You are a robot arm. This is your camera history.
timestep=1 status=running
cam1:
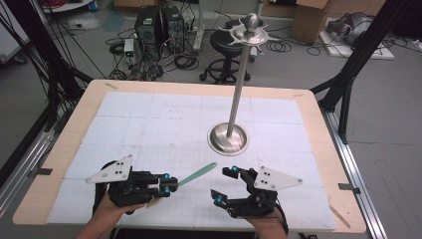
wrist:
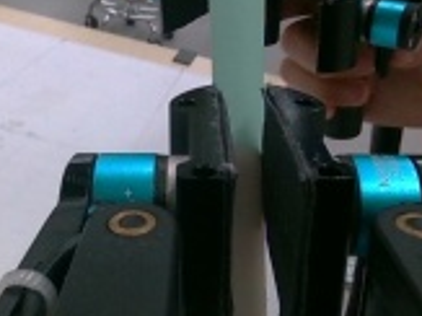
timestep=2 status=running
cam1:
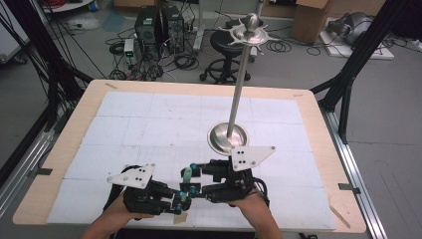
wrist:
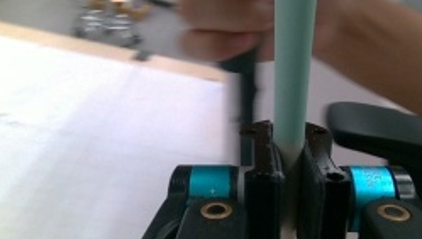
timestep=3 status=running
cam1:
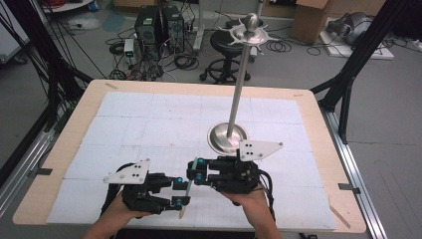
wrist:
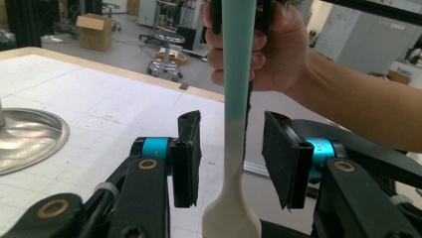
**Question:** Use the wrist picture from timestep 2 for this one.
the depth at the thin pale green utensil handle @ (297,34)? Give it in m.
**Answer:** 0.078 m.

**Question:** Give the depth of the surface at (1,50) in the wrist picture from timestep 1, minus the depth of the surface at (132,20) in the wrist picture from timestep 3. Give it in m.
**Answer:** -3.592 m.

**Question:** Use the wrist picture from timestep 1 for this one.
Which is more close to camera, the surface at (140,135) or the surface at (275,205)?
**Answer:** The surface at (275,205).

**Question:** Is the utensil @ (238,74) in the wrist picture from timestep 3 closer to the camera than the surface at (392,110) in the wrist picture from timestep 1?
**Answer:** Yes.

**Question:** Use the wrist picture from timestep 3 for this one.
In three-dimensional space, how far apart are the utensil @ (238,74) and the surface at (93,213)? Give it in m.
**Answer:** 0.066 m.

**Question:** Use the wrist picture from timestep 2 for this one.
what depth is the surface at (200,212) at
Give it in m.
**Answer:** 0.071 m.

